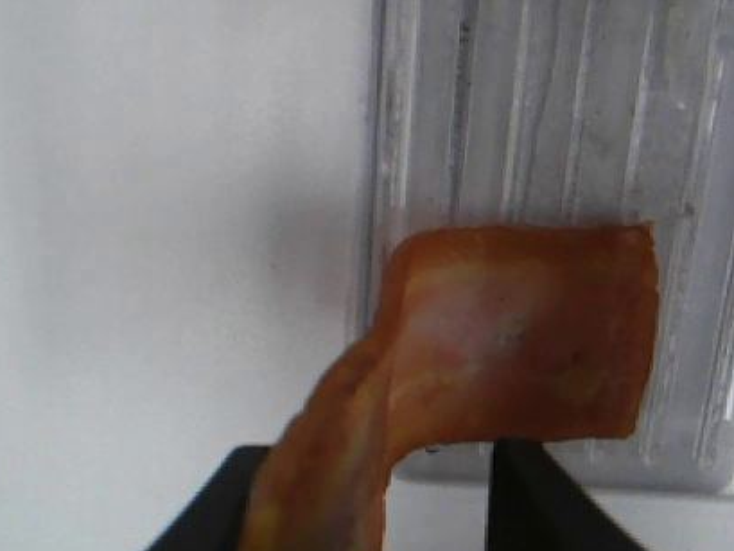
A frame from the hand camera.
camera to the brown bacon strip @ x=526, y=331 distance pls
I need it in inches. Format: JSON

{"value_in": 6.5}

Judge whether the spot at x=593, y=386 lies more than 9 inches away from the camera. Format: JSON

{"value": false}

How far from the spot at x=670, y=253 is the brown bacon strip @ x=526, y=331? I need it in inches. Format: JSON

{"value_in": 1.2}

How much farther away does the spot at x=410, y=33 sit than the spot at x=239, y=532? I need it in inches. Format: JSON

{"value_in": 2.4}

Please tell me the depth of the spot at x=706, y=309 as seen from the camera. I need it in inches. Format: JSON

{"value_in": 6.6}

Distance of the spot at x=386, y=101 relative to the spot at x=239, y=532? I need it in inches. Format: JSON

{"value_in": 3.5}

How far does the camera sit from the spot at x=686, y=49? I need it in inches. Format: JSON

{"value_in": 6.1}

